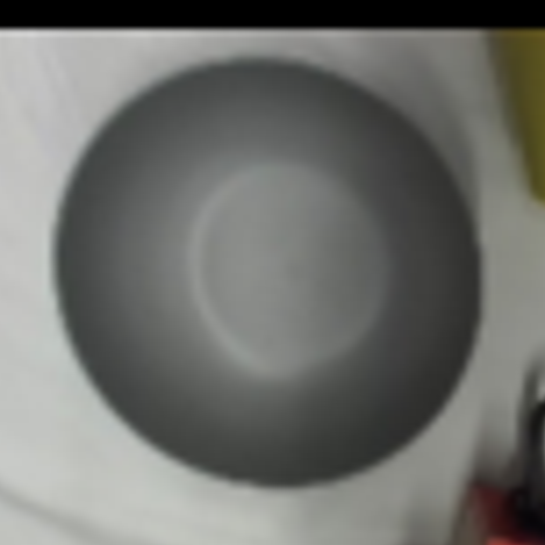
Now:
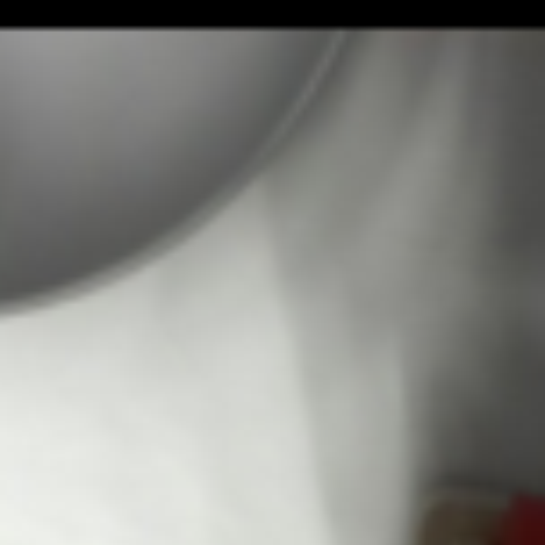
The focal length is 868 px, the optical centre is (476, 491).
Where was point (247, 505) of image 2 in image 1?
out of view
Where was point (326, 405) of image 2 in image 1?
[362, 537]
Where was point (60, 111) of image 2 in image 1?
[285, 405]
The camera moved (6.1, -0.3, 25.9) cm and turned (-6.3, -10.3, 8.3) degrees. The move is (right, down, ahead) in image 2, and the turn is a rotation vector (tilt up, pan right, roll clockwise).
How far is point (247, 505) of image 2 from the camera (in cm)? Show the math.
Same point in image 1: out of view, so can't triangulate
Depth ≈ 23.1 cm
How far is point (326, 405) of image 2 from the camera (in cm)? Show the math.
Same point in image 1: (362, 537)
Lens distortion: small
Without the rotation = (362, 537) rotated by (6.3, 10.3, -8.3) degrees = (519, 446)
Shift in x = 519 − 326 = 193 px
Pixels from centre = 519 − 476 = 43 px
Depth = (focal length × move right − pixels from centre × move ahead) ÷ shift = (868 × 6.1 − 43 × 25.9) ÷ 193 = (5294.8 − 1113.7) ÷ 193 = 4181.1 ÷ 193 = 21.7 cm
